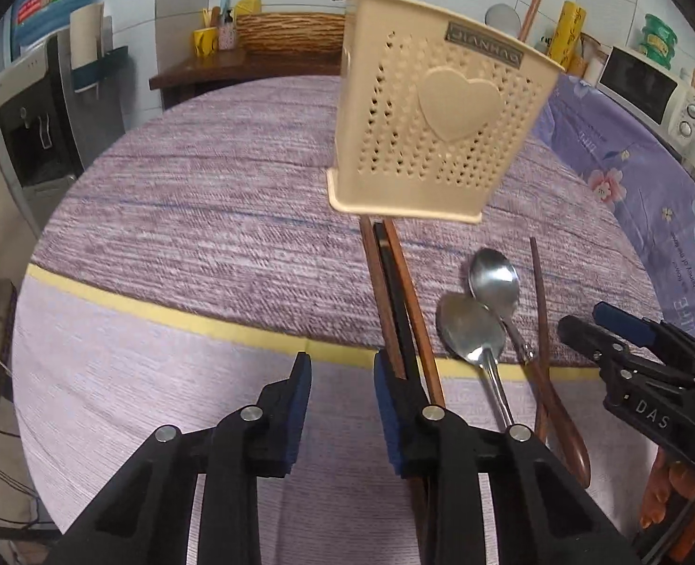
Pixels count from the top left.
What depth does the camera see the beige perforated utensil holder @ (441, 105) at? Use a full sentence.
The depth at the beige perforated utensil holder @ (441, 105) is 14.1 centimetres.
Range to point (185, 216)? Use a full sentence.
The estimated depth of point (185, 216) from the camera is 18.7 centimetres.
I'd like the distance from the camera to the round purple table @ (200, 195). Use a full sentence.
Measured from the camera, the round purple table @ (200, 195) is 20.2 centimetres away.
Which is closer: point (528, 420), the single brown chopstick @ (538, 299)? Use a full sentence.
Weighing point (528, 420) against the single brown chopstick @ (538, 299) for camera distance, the nearer is point (528, 420).
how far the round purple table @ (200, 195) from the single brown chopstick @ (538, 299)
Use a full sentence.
The direct distance between the round purple table @ (200, 195) and the single brown chopstick @ (538, 299) works out to 27.6 centimetres.
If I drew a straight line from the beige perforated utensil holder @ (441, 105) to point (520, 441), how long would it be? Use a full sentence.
The beige perforated utensil holder @ (441, 105) and point (520, 441) are 16.8 centimetres apart.
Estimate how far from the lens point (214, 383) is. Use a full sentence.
Seen from the camera, point (214, 383) lies at a depth of 12.4 centimetres.
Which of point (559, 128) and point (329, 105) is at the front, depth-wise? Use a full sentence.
Between point (559, 128) and point (329, 105), the one closer to the camera is point (329, 105).
